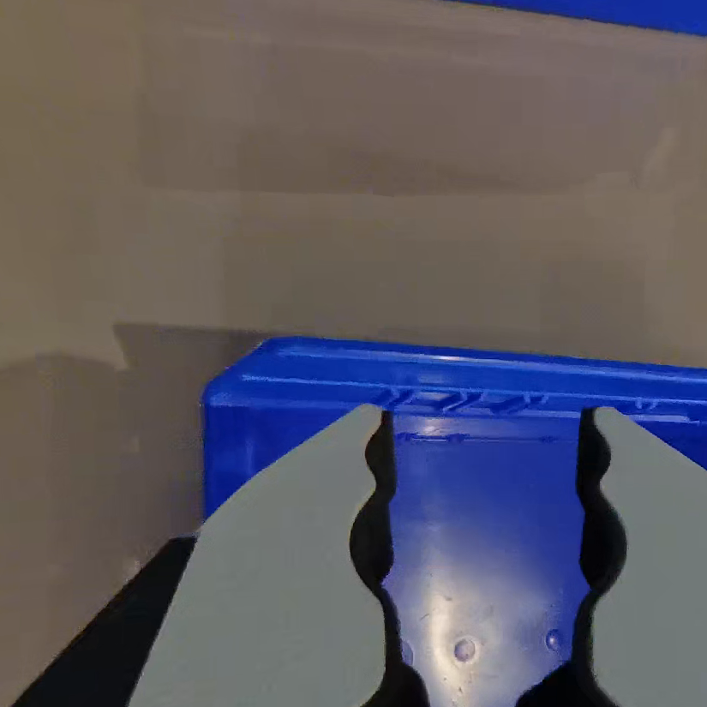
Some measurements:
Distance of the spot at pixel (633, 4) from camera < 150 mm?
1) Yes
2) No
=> 2
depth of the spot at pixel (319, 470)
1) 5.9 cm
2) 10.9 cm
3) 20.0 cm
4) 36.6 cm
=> 2
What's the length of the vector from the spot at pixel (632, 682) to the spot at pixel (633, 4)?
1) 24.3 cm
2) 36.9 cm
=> 2
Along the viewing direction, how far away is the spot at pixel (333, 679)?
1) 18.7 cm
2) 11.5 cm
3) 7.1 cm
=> 3
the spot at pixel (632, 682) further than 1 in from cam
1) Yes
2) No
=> 1
